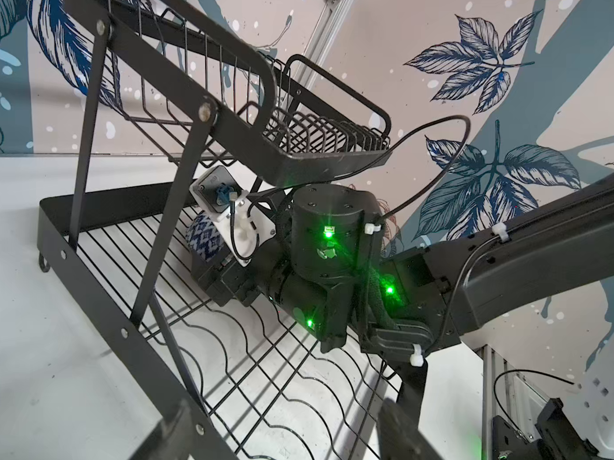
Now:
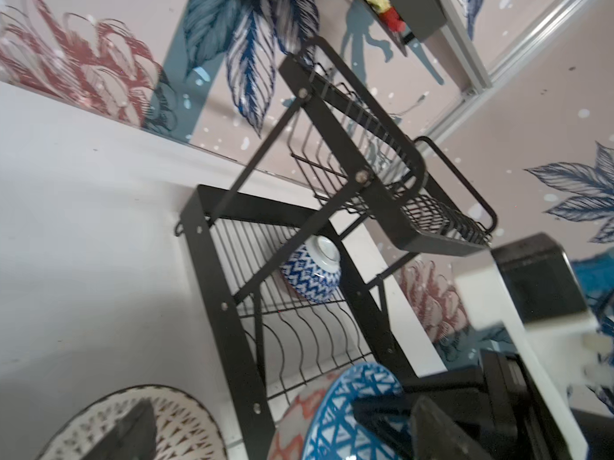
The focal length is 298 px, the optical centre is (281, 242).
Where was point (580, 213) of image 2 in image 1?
[460, 89]
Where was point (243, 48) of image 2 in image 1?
[47, 8]
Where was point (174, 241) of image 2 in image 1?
[46, 278]
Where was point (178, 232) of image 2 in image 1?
[45, 267]
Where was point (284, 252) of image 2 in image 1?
[161, 245]
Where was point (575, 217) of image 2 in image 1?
[457, 95]
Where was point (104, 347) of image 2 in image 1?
out of view
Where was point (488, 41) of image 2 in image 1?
out of view
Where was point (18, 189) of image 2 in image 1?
out of view
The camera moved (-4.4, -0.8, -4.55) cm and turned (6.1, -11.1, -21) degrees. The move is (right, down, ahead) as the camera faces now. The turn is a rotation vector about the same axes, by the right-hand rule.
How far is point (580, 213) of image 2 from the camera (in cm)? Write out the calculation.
Match in image 1: (460, 89)
Lens distortion: small, but non-square pixels can throw off triangulation
Depth ≈ 58.0 cm
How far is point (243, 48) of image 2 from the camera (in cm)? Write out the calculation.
Match in image 1: (47, 8)
Lens distortion: small, but non-square pixels can throw off triangulation
Depth ≈ 49.4 cm
